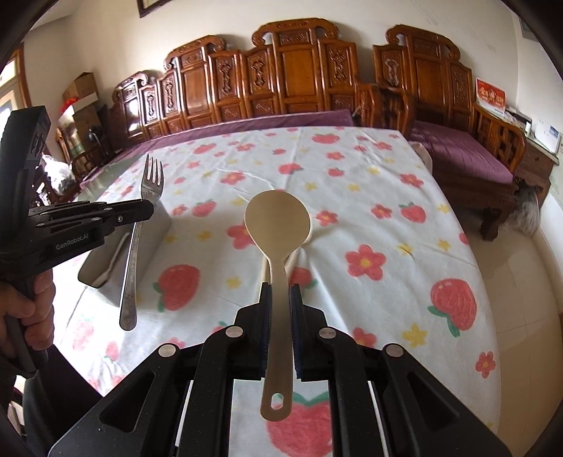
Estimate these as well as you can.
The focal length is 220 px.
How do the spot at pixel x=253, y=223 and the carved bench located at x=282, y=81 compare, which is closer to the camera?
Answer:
the spot at pixel x=253, y=223
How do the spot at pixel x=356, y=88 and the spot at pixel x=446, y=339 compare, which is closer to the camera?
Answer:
the spot at pixel x=446, y=339
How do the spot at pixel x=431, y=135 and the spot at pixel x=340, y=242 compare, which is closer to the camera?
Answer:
the spot at pixel x=340, y=242
